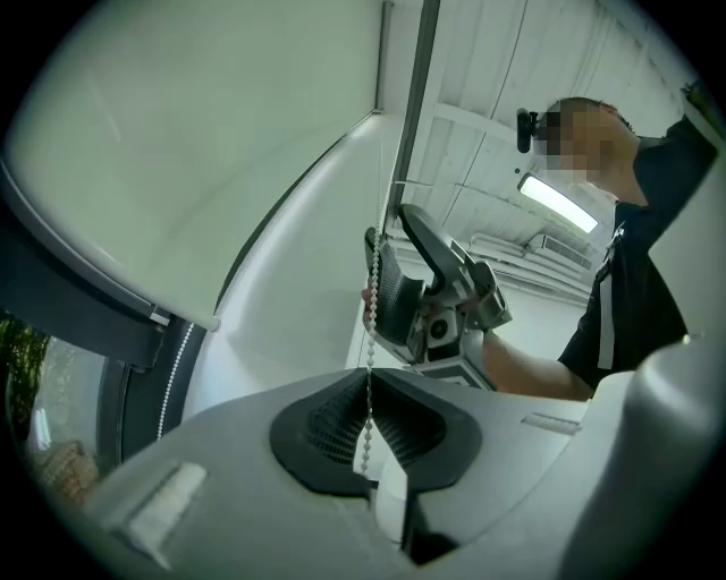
**Question:** Where along the depth axis is point 488,206, counting from the camera? I need it in m. Digits only.
**Answer:** 1.41

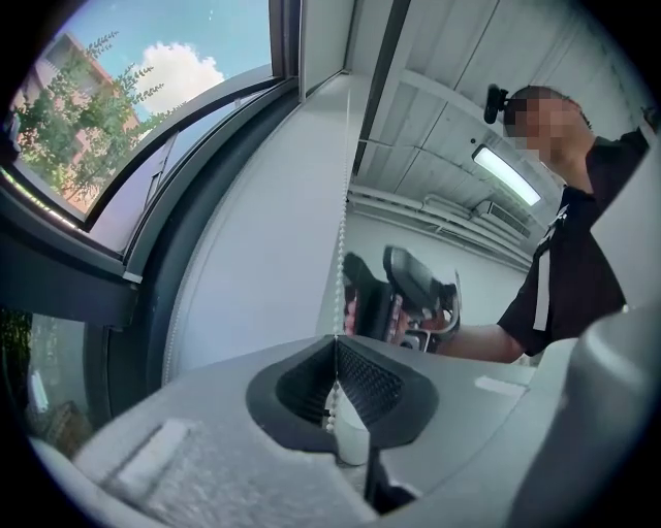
**Question:** Where along the depth axis is point 453,254, counting from the camera? I need it in m. Digits only.
**Answer:** 1.92

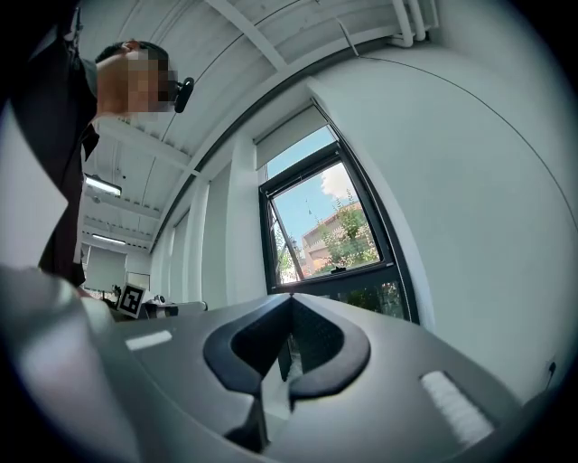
**Question:** Where along the depth axis is point 350,109, counting from the camera? I need it in m. Digits only.
**Answer:** 0.49

